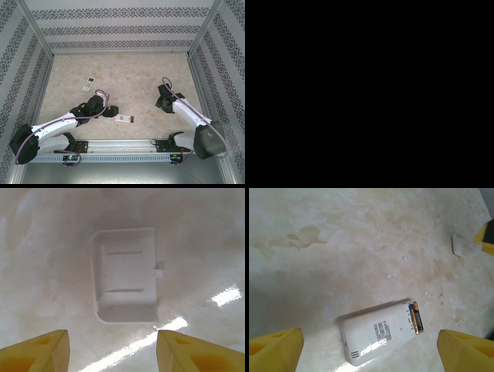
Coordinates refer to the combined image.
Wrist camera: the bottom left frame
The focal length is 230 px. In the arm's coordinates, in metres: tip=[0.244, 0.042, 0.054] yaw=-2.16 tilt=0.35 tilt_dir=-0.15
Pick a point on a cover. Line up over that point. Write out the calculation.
Cover: at (125, 277)
Going straight down, the gripper lands at: (124, 302)
Gap right in the picture ≈ 0.001 m
Gap up in the picture ≈ 0.016 m
Picture right, in the arm's axes = (cos(yaw), sin(yaw)) = (cos(-2.16), sin(-2.16)) = (-0.556, -0.831)
Picture up, in the arm's axes = (-sin(yaw), cos(yaw)) = (0.831, -0.556)
Move = gap right × picture right + gap up × picture up = 0.001 × (-0.556, -0.831) + 0.016 × (0.831, -0.556) = (0.013, -0.010) m
Goal = tip + move = (0.244, 0.042) + (0.013, -0.010) = (0.257, 0.032) m
Length of the move = √(0.013² + (-0.010)²) = 0.016 m
Already lined up (within 0.02 m)? 0.016 < 0.02, so yes
